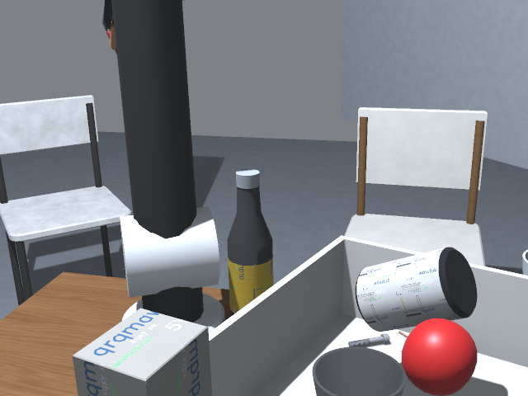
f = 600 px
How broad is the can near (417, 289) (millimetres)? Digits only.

66

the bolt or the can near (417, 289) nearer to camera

can

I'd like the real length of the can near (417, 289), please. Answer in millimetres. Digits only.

125

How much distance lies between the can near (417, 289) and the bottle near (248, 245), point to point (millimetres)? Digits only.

234

